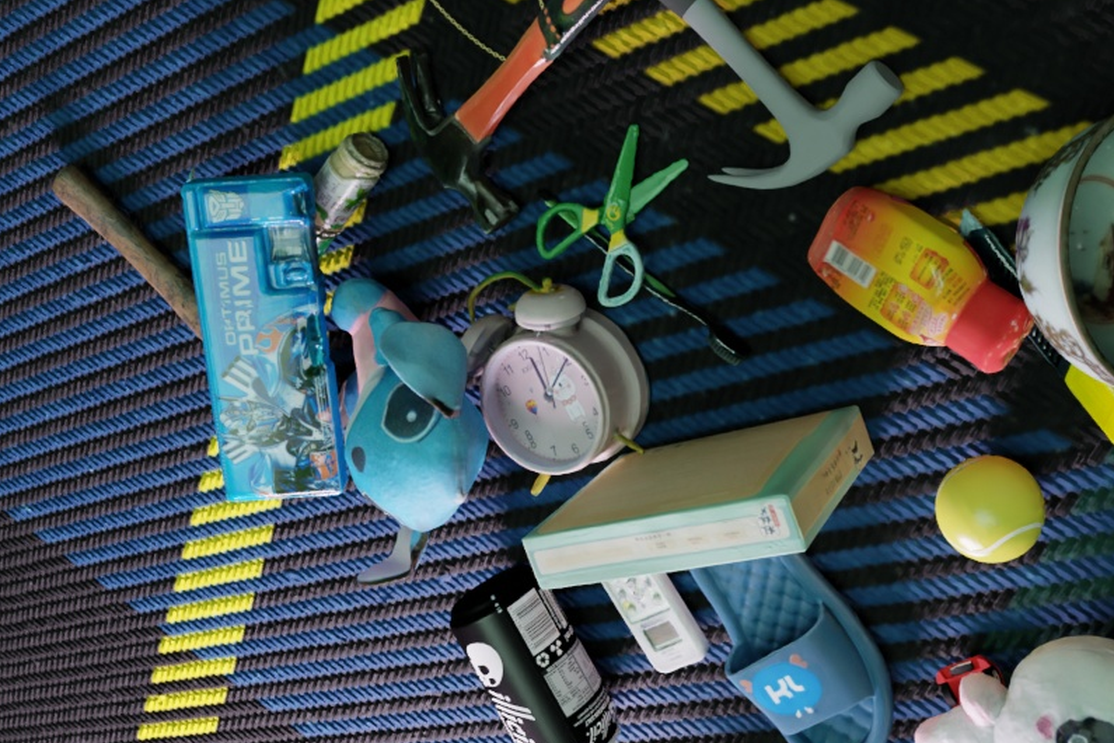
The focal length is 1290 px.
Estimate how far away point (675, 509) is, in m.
0.814
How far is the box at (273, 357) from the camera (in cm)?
98.3
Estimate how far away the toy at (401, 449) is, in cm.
93.2
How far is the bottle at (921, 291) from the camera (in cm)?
76.9
